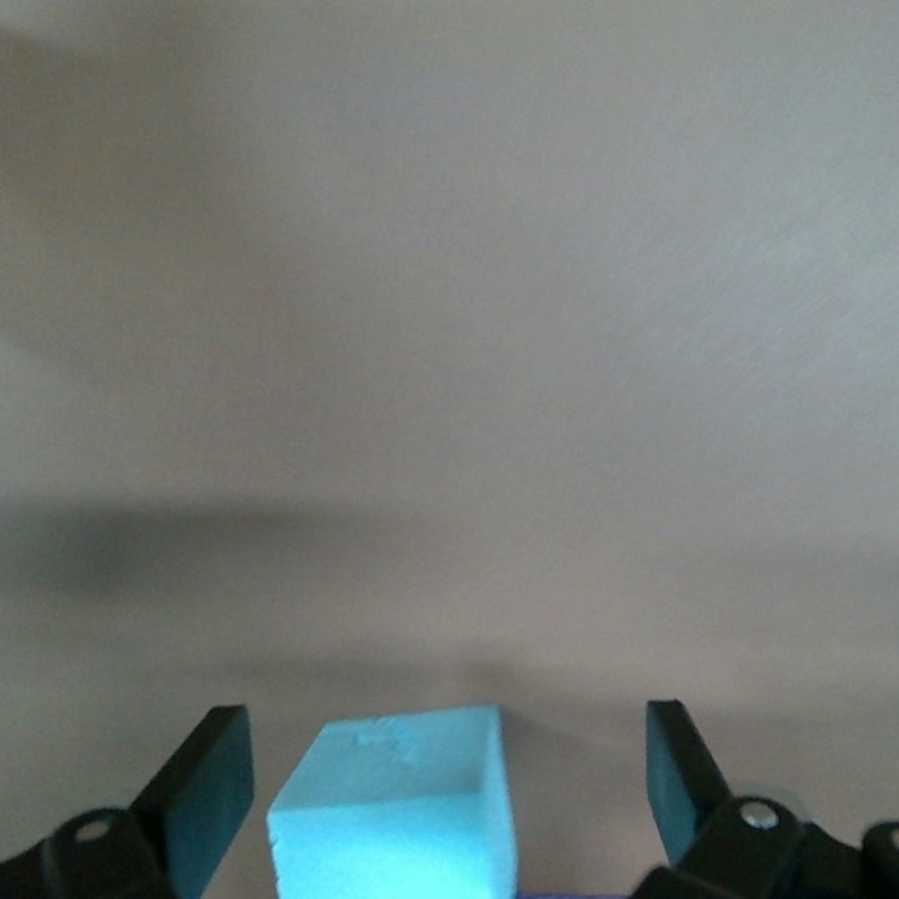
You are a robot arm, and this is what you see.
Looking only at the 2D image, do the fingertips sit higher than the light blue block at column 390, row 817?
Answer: Yes.
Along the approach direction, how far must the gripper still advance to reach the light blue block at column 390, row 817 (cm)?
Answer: Along the gripper's pointing direction, the light blue block at column 390, row 817 lies ahead of the fingertips by 2.8 cm.
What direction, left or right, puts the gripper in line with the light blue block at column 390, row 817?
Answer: The light blue block at column 390, row 817 is positioned to the gripper's left.
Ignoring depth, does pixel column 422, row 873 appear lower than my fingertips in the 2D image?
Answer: Yes.
